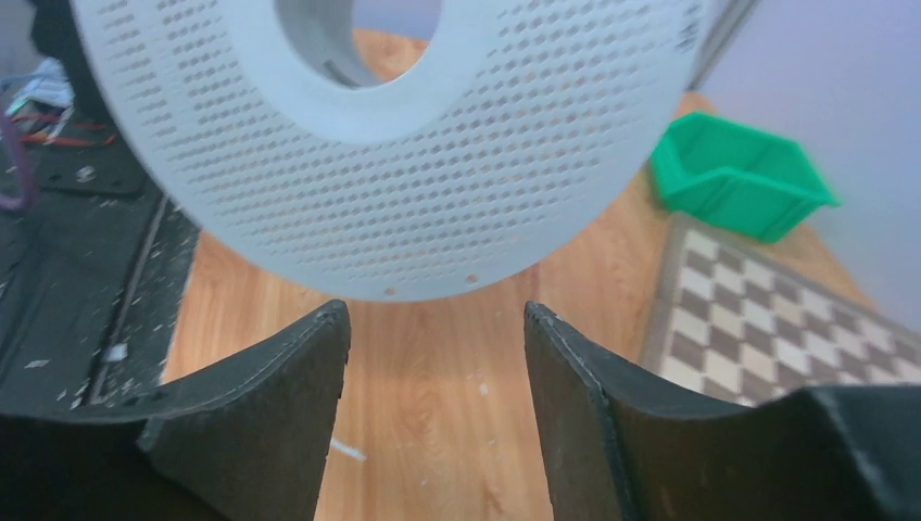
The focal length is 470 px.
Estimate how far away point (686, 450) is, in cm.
4.8
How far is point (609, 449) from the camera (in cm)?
7.0
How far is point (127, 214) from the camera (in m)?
0.35
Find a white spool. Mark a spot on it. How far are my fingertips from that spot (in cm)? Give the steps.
Where the fingertips would meet: pixel (437, 314), depth ≈ 14.9 cm
White spool: pixel (398, 189), depth ≈ 15.1 cm
Ahead = object depth − fingertip depth = 15.1 − 14.9 = 0.2 cm
Right of the fingertips ≈ -1.3 cm
Down from the fingertips ≈ -4.0 cm
Total distance = √(ahead² + right² + down²) = √(0.2² + (-1.3)² + (-4.0)²) = 4.2 cm
